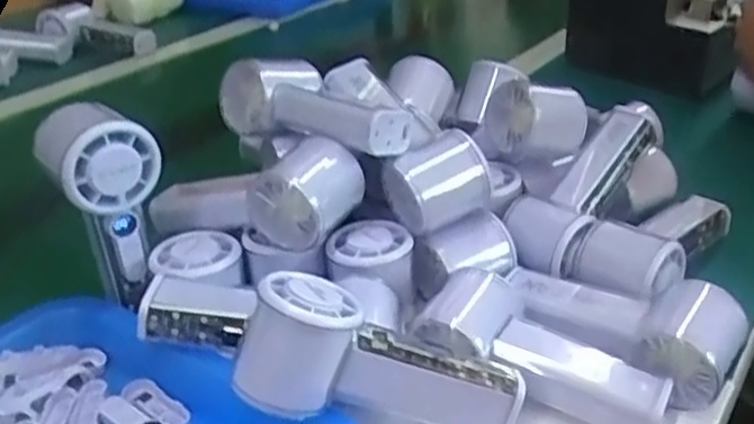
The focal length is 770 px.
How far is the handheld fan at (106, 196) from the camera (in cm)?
48.5
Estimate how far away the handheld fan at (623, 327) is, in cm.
47.6
